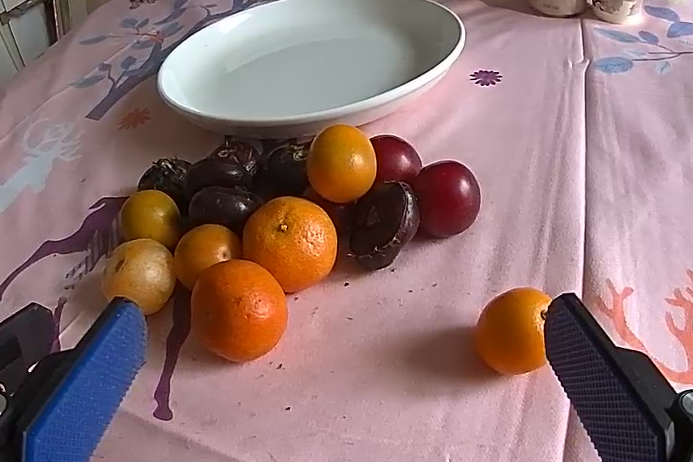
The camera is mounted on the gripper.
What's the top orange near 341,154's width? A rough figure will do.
Probably around 3 cm.

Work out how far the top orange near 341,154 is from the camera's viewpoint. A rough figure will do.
Depth: 24 cm.

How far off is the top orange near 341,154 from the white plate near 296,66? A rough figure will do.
That's roughly 21 cm.

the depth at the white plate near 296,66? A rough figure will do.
Roughly 43 cm.

